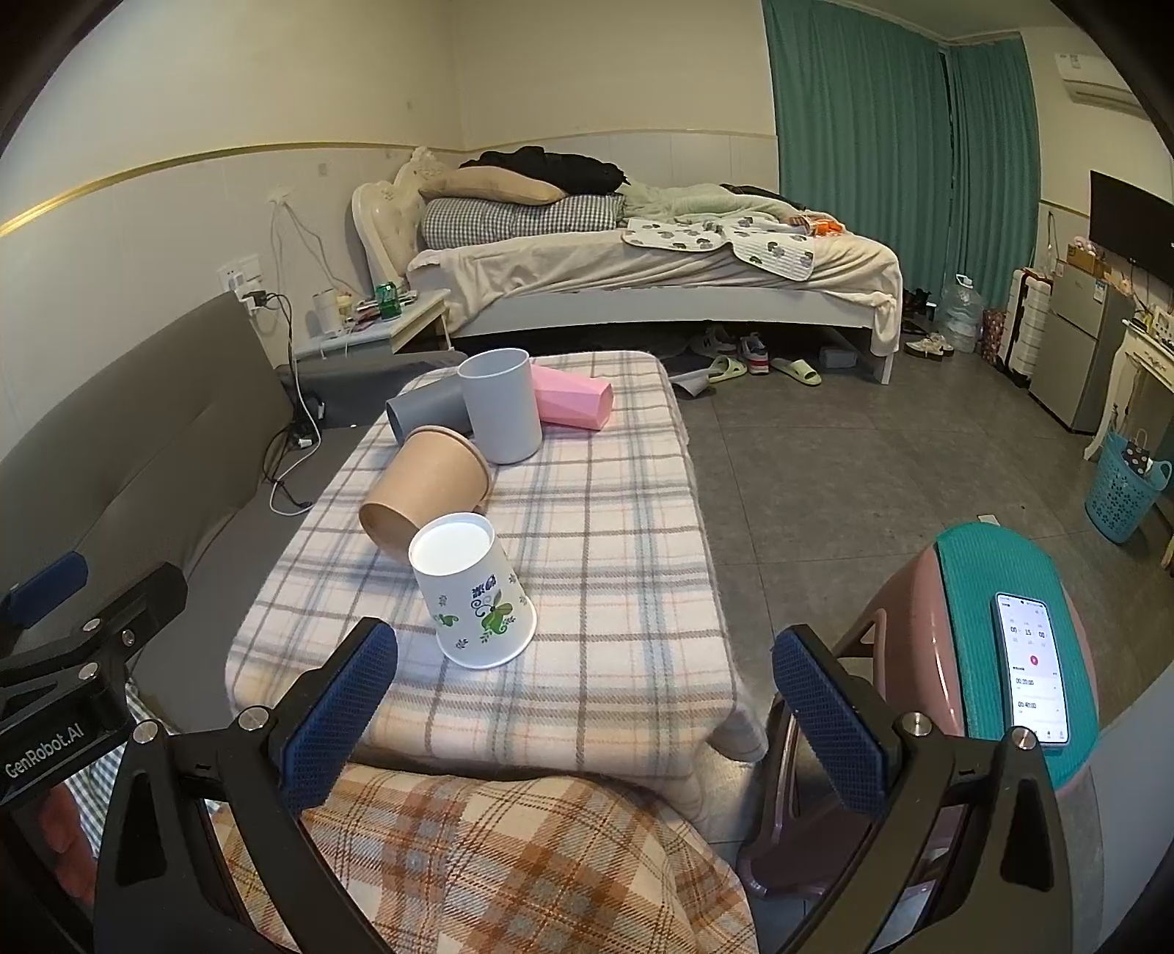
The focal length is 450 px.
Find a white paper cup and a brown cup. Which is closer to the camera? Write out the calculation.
White paper cup: at (475, 596), depth ≈ 24.5 cm
Brown cup: at (426, 489), depth ≈ 32.5 cm
Depths: 24.5 < 32.5
Closer to the camera: white paper cup
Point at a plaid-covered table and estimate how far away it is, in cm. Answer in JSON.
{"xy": [610, 558], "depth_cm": 34.0}
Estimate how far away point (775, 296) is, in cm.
145.4
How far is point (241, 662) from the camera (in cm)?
27.2
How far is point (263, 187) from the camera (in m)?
0.87
